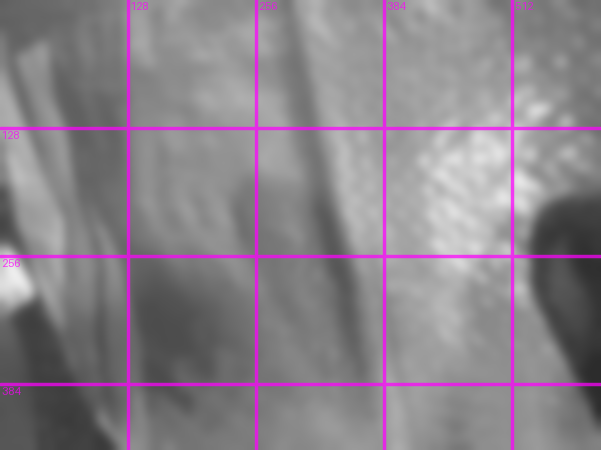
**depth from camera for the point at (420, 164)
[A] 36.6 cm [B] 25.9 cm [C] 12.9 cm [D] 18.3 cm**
C

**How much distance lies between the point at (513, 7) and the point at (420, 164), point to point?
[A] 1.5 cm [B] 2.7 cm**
B

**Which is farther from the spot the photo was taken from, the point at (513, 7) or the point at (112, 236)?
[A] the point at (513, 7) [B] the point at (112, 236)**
B

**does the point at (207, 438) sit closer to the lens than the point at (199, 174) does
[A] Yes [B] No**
B

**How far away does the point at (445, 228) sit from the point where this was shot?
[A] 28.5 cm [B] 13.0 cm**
B

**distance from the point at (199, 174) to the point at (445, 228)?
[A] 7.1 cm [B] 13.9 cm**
A

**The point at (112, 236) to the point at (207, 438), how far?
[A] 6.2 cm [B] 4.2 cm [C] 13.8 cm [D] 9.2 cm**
A

